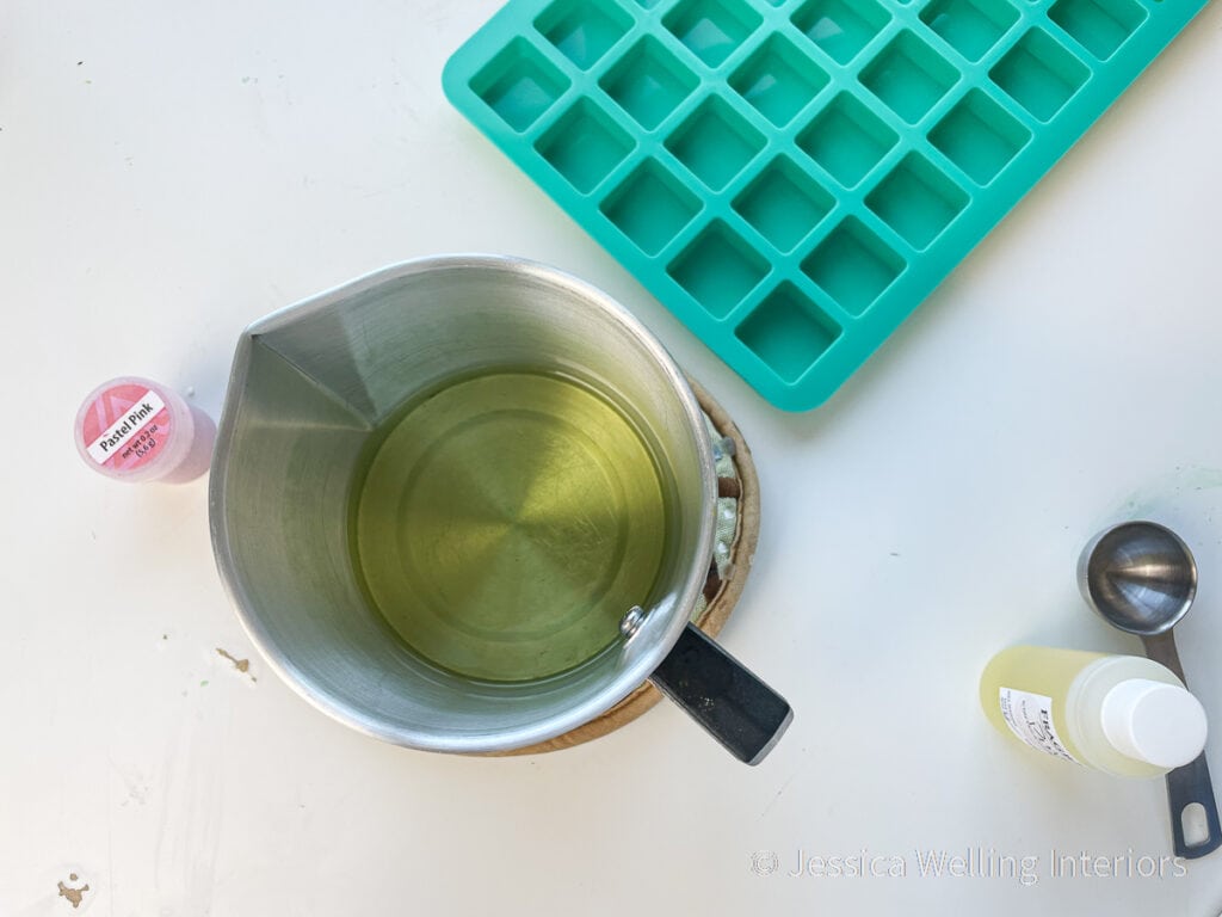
> I'm trying to tell which is farther from the camera, the cork trivet or the white flip-top cap.
the cork trivet
> Is the breadth of the pink wax dye container smaller than 10 mm? Write 1 for yes and 0 for no.
0
> Please work out how wide the yellow-green liquid wax is.
approx. 107 mm
> Looking at the white flip-top cap, how wide is it?
approx. 23 mm
